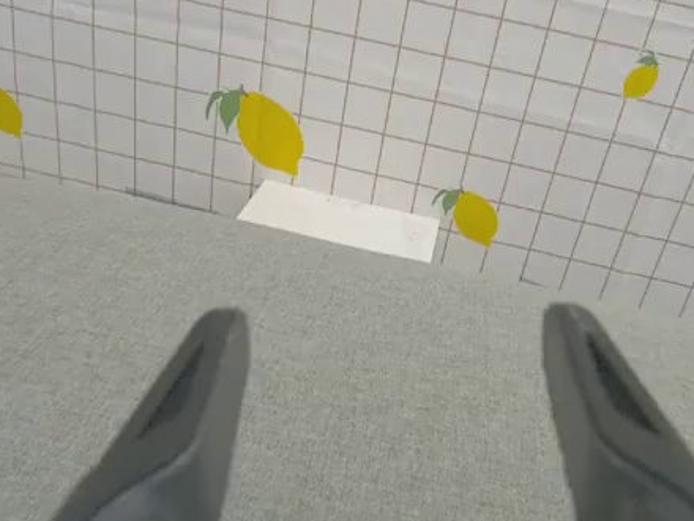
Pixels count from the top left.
the spot at pixel <514, 327> z-depth - 37.0 centimeters
the spot at pixel <508, 502> depth (from camera) - 26.4 centimeters
the spot at pixel <59, 371> distance from viewpoint - 29.6 centimeters
